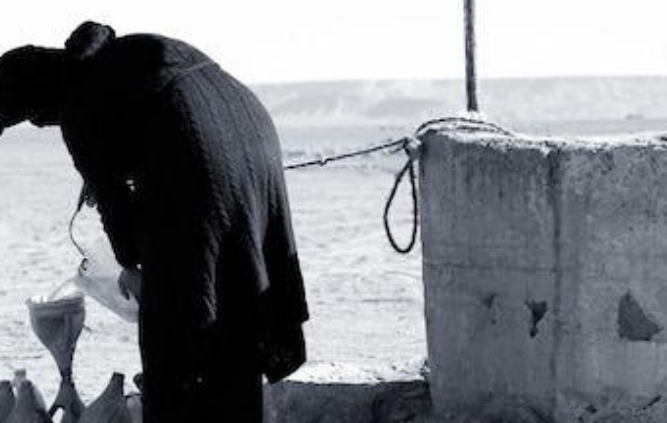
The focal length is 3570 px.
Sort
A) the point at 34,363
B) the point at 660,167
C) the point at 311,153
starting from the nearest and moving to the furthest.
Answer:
the point at 660,167 → the point at 34,363 → the point at 311,153

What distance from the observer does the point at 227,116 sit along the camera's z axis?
11.6 metres

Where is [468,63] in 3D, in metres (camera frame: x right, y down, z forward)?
(0.51, -0.56, 13.44)

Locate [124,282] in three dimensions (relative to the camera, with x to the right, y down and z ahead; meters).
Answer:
(-0.70, 0.24, 11.94)

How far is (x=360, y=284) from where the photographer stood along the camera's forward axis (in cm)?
2610

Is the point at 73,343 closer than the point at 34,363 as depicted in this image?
Yes

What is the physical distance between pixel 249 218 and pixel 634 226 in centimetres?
125

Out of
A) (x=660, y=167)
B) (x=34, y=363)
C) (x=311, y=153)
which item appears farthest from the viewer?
(x=311, y=153)

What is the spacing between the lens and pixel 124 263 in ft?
38.6

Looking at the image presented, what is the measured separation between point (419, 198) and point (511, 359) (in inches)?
43.9

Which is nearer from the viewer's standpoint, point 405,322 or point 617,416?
point 617,416

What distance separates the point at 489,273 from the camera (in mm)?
12091

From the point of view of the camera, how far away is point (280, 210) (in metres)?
11.8

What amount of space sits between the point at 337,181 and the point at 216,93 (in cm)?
4713

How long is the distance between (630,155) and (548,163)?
1.02ft

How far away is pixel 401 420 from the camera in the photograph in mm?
12998

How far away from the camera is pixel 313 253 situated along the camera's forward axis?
31.4 meters

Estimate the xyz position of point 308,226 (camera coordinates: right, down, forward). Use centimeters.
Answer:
(-27, 16, 3818)

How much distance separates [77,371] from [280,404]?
16.7ft

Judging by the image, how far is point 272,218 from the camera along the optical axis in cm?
1180

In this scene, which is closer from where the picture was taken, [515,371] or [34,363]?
[515,371]

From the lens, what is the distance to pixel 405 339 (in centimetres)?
2039

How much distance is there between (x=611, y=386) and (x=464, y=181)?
3.12 ft
